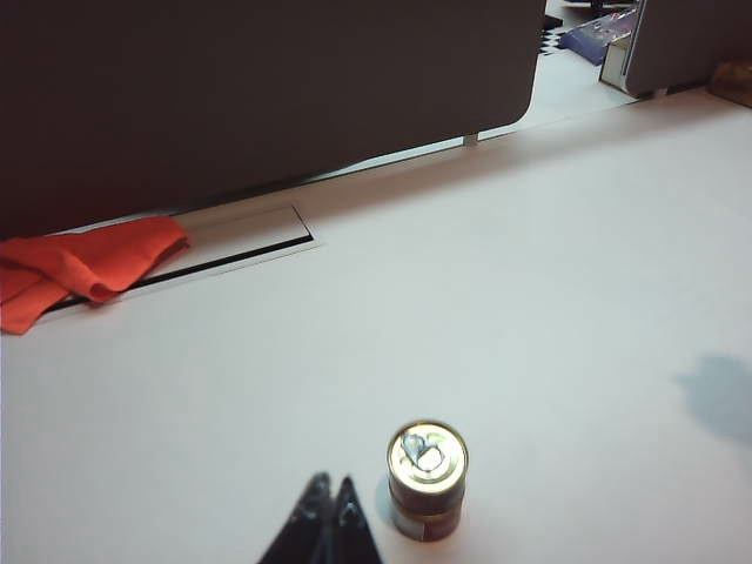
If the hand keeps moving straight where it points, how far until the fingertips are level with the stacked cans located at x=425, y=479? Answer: 0.171 m
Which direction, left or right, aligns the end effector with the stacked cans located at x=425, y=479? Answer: Right
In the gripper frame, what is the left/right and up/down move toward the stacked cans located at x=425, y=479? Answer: 0.033 m to the right / 0.193 m down
